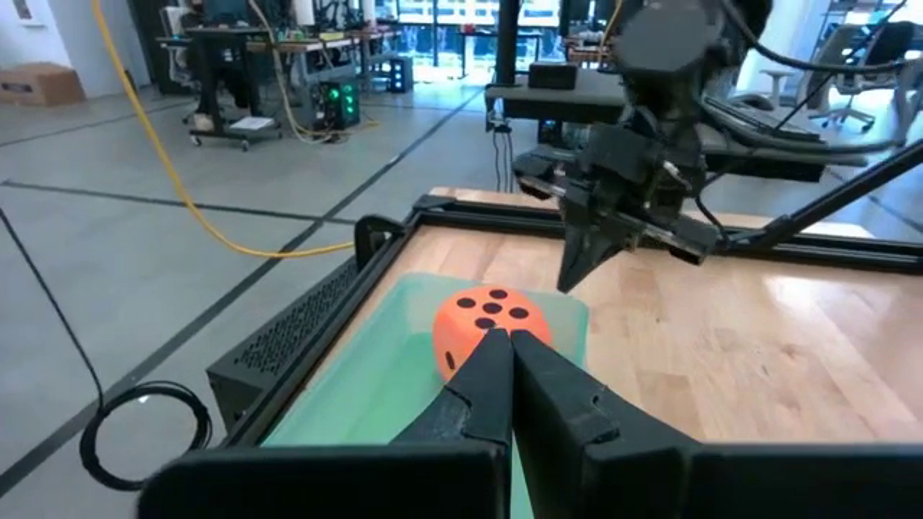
Relative to the hand, does the translucent green tray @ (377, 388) fall on the left or right?
a: right
b: left
b
